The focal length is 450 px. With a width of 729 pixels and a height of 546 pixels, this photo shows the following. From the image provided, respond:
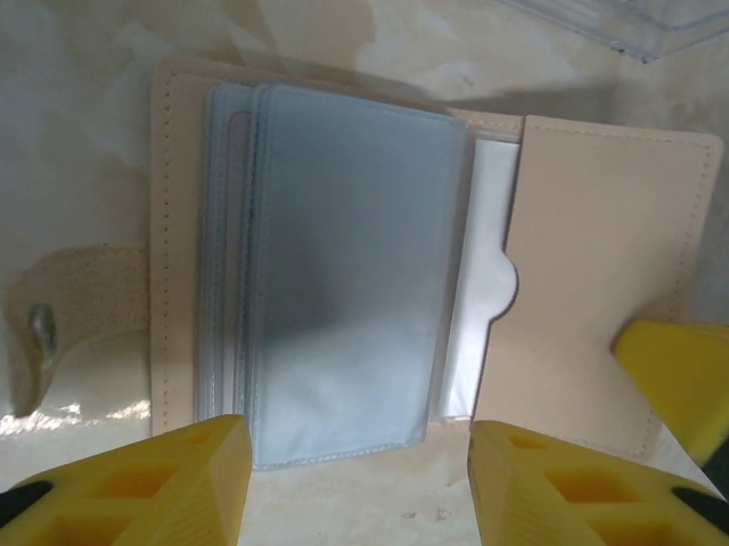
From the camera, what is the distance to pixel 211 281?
109 mm

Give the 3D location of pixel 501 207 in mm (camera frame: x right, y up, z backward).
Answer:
(44, 21, -136)

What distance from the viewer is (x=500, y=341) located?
0.479 ft

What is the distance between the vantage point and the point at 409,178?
0.12 m

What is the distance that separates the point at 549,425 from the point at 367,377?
74 millimetres

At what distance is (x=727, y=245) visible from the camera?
8.31 inches

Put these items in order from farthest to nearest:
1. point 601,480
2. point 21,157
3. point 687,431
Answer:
point 687,431
point 21,157
point 601,480

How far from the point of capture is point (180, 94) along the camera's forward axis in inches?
4.01

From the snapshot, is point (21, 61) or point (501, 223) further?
point (501, 223)

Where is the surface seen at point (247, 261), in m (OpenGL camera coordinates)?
(-0.026, 0.004, -0.107)

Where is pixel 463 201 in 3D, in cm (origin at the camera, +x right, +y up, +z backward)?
(3.1, 2.2, -13.1)

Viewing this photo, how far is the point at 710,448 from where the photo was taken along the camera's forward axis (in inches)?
4.49

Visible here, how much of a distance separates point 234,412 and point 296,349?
0.02m

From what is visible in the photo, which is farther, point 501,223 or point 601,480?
point 501,223

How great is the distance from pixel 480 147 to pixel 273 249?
6.8 cm

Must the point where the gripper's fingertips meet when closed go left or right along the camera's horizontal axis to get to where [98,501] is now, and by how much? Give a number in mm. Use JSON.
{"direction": "left", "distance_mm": 35}

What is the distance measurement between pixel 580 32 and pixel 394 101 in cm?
7.4

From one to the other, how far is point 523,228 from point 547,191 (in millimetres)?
13

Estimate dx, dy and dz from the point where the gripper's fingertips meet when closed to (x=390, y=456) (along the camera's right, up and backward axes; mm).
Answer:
(10, -27, -58)

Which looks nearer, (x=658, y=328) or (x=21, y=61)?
(x=21, y=61)

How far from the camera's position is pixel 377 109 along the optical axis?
10.9 cm

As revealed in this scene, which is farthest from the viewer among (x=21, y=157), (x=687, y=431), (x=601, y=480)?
(x=687, y=431)

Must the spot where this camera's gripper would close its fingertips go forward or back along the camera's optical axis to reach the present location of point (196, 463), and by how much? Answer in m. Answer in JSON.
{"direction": "back", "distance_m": 0.024}

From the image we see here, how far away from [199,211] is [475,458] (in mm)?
82

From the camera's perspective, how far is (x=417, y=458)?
15.8 cm

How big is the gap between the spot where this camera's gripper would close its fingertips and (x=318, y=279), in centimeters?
3.9

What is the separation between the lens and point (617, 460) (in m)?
0.07
